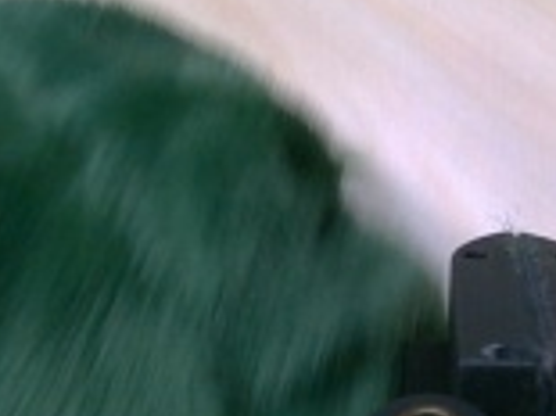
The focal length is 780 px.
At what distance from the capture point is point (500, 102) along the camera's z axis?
0.182 meters

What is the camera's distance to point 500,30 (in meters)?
0.195

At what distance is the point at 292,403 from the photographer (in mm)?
104

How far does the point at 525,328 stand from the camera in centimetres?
7.8

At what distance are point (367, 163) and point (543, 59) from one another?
0.170ft

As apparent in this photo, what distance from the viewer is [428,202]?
0.171m

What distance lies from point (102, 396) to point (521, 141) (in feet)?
0.361

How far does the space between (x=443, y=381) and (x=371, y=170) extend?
10.3 centimetres

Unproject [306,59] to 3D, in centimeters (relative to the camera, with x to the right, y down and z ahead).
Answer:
(0.8, -3.8, 20.6)

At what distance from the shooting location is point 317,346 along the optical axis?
0.365 ft

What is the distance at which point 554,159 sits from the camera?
16.8 centimetres

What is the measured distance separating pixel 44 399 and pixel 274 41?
0.129m

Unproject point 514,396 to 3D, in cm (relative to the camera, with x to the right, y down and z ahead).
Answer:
(2.3, 1.8, 7.2)

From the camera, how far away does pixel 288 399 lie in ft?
0.343

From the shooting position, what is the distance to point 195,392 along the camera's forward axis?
0.106 meters

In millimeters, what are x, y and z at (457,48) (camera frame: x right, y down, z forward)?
(46, -41, 195)
